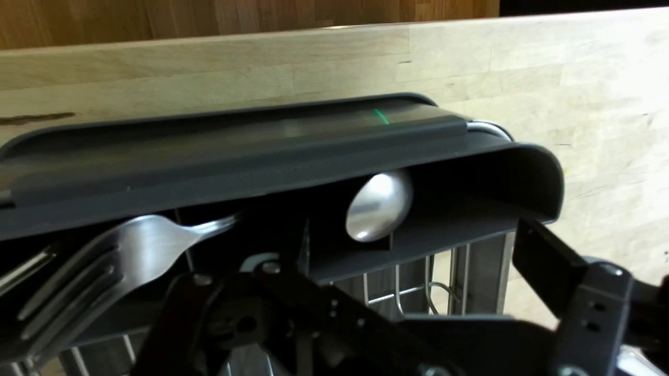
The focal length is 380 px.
Question: In this picture, how far from the camera is the utensil holder at pixel (538,183)?
Answer: 21.8 cm

Question: am i right that the fork at pixel (151,245) is further from camera than the spot at pixel (169,24)
Answer: no

Question: Compare the spot at pixel (641,338) with the spoon at pixel (379,206): which one is closer to the camera?
Answer: the spot at pixel (641,338)

Question: Taking the spot at pixel (105,72) as the reference, how far behind it is the spot at pixel (655,135) in depth?
Answer: 23.7 cm

Question: 30 cm — is the metal utensil at pixel (26,271) closer than that to the camera?
Answer: yes

